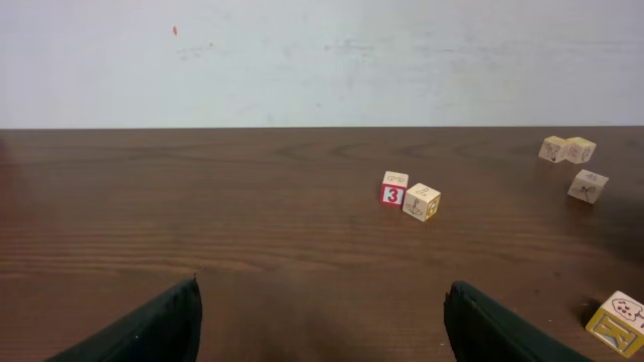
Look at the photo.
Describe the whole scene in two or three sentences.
Several small cream-coloured blocks are scattered over the middle and right of a dark brown wood-grain surface, some of them with printed markings. A plain whitish surface runs across the back. Two black gripper fingers reach in from the bottom edge.
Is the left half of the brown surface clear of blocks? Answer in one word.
Yes
Compare the cream cube at [588, 185] with pixel [90, 29]: which one is closer to the camera?
cream cube at [588, 185]
How far from the camera would you say pixel [252, 256] is, in inches? Just the number.
13.2
Looking at this photo, is the lone block at [619, 322] farther from the camera than the red-faced block at [395, 188]?
nope
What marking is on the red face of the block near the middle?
A white number 3
